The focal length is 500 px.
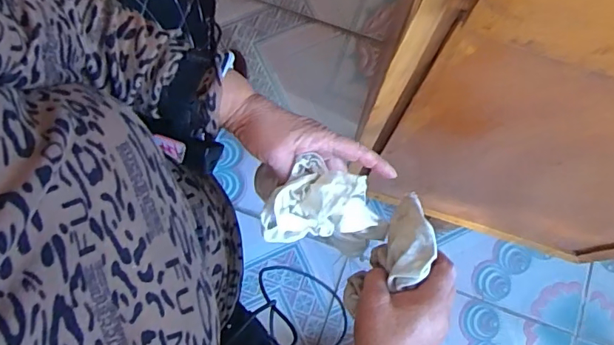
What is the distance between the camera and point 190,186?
17.96 inches

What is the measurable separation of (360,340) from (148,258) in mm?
179

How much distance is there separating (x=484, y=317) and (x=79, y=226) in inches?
28.38

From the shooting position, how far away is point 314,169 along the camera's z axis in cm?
41.3

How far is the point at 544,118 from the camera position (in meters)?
0.372

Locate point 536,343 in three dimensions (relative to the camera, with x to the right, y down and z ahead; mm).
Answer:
(378, 281, 825)

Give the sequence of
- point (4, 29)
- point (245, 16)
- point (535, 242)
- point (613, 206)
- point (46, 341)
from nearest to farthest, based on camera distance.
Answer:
point (46, 341) → point (4, 29) → point (613, 206) → point (535, 242) → point (245, 16)

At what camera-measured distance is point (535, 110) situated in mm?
364

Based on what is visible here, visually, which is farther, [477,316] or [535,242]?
[477,316]

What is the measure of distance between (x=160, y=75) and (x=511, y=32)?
0.861ft

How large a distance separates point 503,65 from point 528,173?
192 millimetres

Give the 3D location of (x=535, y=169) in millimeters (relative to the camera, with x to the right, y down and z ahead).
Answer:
(213, -2, 468)

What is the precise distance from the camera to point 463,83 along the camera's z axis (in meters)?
0.362

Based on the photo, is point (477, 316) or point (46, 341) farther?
point (477, 316)

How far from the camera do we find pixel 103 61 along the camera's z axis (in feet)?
1.303

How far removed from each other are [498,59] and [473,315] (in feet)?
2.011

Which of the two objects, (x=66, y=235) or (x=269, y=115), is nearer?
(x=66, y=235)

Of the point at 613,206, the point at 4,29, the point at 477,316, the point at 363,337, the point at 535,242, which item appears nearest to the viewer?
the point at 4,29

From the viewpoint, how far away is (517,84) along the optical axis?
343 millimetres

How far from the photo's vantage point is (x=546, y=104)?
350 mm

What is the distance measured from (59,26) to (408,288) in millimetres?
328

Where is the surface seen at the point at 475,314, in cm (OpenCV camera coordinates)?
(27.8, 23.4, 82.8)

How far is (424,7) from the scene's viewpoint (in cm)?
29.0
